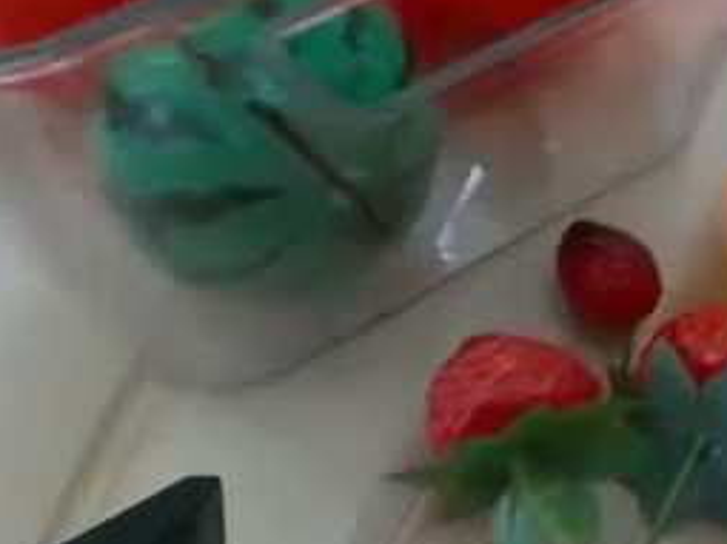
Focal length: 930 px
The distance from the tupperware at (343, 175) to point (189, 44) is 34mm.
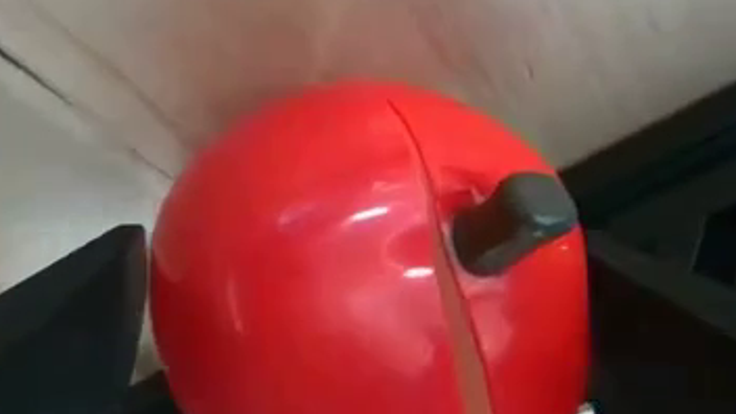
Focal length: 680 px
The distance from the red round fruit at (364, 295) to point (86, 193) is 55mm.
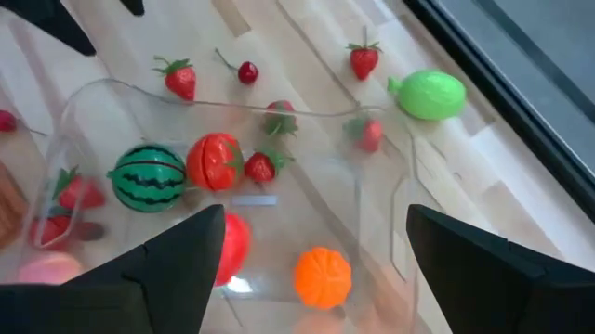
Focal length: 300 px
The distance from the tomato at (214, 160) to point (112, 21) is 240mm.
